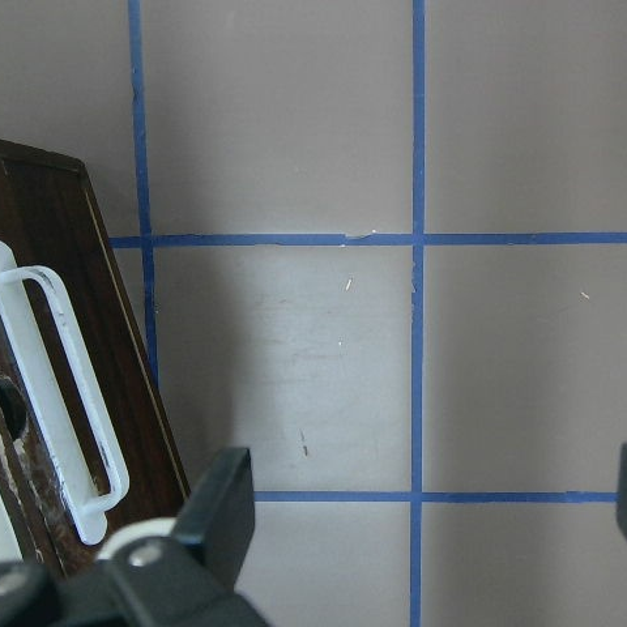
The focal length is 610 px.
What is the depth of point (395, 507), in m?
0.558
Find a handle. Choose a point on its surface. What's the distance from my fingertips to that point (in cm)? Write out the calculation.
Where the fingertips would meet: at (434, 459), depth: about 15.9 cm
Handle: at (88, 506), depth: about 39.1 cm
Forward = object depth - fingertip depth = 39.1 - 15.9 = 23.2 cm
Right of the fingertips: about -20.5 cm
Down from the fingertips: about 8.7 cm
Total distance = sqrt(forward^2 + right^2 + down^2) = sqrt(23.2^2 + (-20.5)^2 + 8.7^2) = 32.2 cm
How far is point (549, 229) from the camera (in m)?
0.519
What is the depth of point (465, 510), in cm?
55.7
